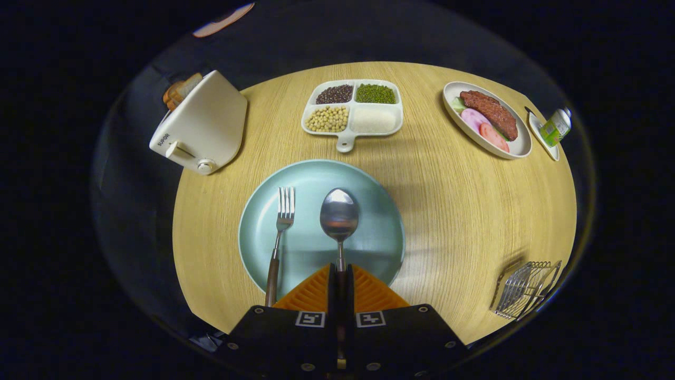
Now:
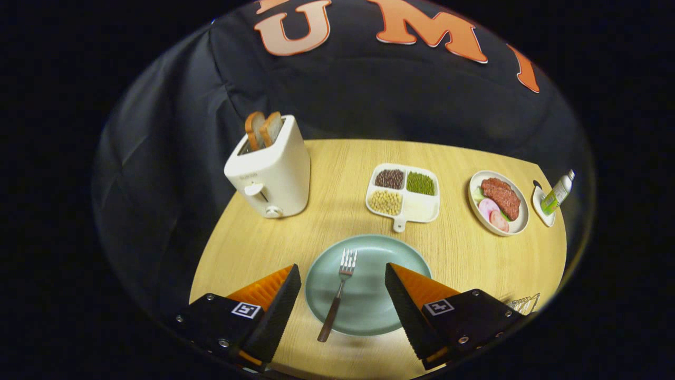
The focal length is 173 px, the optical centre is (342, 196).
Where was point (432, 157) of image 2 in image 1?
[391, 71]
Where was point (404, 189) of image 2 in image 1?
[352, 101]
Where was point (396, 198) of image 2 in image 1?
[341, 112]
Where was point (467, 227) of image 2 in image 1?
[450, 142]
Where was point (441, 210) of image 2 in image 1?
[408, 119]
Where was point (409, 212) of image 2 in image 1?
[360, 126]
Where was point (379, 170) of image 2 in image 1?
[322, 89]
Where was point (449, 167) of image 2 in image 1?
[414, 79]
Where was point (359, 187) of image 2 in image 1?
[298, 112]
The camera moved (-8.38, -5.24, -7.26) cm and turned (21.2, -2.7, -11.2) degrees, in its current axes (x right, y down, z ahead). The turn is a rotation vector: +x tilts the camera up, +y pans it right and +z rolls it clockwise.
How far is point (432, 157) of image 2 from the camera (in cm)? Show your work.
In image 1: (391, 71)
Lens distortion: too large to triangulate
Depth by eye ≈ 46.2 cm
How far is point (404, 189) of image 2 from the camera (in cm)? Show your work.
In image 1: (352, 101)
Lens distortion: too large to triangulate
Depth by eye ≈ 36.6 cm
